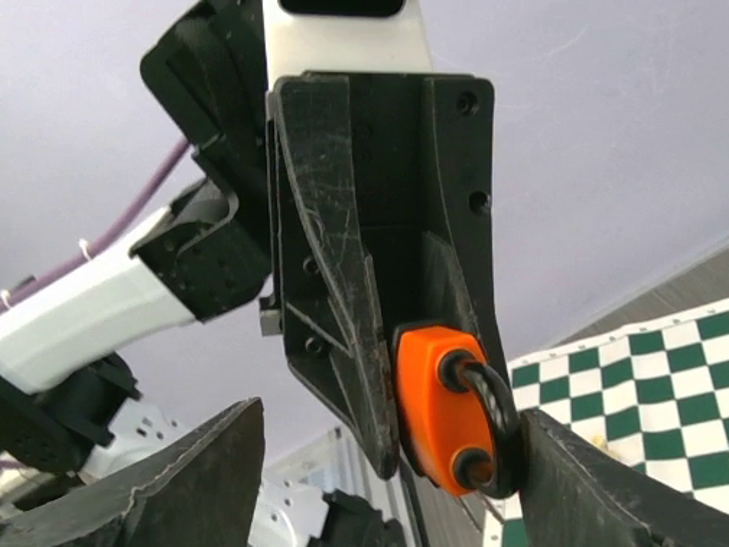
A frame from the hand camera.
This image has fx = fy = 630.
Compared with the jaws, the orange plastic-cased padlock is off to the right.
